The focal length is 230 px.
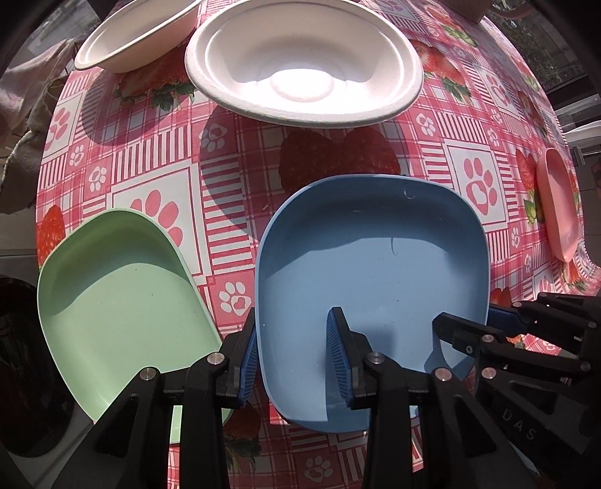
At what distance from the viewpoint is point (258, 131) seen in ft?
0.37

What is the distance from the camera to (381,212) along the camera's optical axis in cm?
11.9

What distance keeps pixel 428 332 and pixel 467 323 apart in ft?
0.10

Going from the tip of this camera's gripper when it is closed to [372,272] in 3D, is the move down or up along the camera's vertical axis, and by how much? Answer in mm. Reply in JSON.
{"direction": "up", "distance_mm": 26}

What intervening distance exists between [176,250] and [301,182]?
0.234 ft

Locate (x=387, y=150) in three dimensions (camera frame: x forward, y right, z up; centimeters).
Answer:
(12.0, 5.4, 6.3)

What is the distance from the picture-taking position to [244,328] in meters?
0.10

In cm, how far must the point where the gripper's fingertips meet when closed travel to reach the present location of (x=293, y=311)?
1.6

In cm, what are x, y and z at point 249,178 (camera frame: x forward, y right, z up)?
(11.4, -2.4, 4.0)

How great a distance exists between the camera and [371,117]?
7.5 centimetres

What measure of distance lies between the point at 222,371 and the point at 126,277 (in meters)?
0.09

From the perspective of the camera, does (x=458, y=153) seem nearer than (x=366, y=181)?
No

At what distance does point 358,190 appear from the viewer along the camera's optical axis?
109 mm

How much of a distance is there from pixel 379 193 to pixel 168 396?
0.13 m

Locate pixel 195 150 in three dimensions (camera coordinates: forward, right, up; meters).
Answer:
(0.111, -0.056, 0.059)

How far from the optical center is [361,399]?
0.06 meters

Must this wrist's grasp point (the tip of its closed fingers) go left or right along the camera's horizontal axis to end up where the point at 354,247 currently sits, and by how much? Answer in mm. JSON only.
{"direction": "right", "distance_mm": 31}

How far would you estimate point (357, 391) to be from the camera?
2.49 inches

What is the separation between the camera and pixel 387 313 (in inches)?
4.69

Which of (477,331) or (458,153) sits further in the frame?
(458,153)

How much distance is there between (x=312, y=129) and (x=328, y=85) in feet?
0.12

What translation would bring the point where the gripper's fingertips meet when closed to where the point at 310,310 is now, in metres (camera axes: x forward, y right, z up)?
(-0.013, 0.008, 0.007)

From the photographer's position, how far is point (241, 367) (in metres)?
0.07

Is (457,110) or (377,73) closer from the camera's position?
(377,73)

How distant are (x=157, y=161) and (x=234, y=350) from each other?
11.2 centimetres
